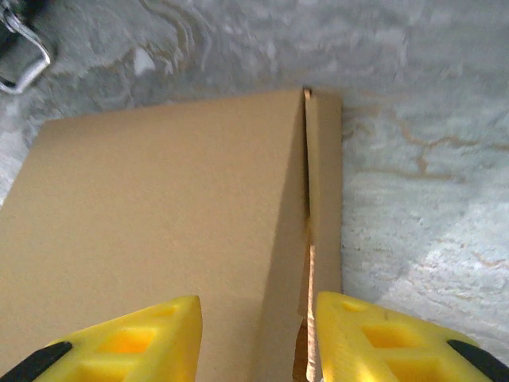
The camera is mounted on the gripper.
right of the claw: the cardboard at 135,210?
No.
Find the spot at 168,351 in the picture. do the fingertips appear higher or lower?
Higher.
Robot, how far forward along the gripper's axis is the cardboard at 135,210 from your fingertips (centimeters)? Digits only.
6.6
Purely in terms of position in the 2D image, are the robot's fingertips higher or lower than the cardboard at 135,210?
Lower.
